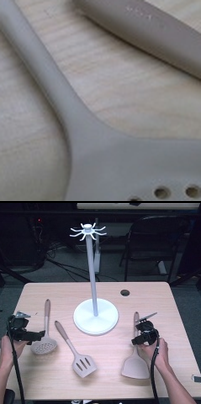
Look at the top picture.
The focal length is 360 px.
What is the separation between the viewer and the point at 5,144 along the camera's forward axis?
0.172 metres

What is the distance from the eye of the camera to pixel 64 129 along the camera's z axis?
17.2cm

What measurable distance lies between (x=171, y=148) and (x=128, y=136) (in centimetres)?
2.0

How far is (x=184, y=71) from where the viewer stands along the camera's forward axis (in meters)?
0.202

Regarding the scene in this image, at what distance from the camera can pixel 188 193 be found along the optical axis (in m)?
0.167

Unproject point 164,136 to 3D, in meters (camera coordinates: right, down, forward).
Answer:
(0.031, 0.018, 0.187)

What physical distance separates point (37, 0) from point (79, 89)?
0.060 m

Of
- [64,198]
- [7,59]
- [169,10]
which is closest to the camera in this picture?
[64,198]

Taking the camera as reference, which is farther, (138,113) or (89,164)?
(138,113)

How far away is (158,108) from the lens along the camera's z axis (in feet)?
0.631

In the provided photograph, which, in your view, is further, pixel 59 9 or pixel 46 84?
pixel 59 9

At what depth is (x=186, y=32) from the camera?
195mm

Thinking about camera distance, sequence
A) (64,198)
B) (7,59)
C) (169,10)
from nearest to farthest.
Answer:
(64,198)
(7,59)
(169,10)

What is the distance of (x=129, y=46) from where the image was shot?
0.667 feet

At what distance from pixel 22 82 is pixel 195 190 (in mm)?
95

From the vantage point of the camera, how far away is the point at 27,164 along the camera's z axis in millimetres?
170

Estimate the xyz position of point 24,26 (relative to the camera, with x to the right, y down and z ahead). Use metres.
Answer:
(-0.038, -0.037, 0.178)

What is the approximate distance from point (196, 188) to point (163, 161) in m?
0.017

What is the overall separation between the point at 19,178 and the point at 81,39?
0.269 feet

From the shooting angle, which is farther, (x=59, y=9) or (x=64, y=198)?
(x=59, y=9)

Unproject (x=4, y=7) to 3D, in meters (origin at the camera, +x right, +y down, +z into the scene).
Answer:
(-0.049, -0.047, 0.180)

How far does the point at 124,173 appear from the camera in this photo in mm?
169

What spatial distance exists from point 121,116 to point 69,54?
0.043 meters
